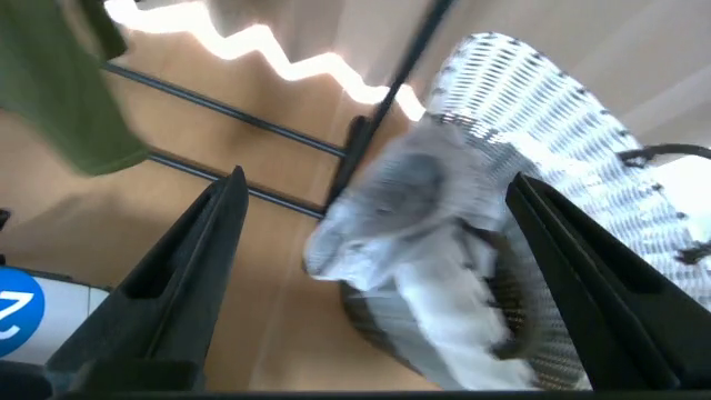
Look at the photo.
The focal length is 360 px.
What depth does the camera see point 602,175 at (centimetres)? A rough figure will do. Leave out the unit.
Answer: 48
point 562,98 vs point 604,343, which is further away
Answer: point 562,98
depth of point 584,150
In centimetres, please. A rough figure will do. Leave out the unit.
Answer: 48
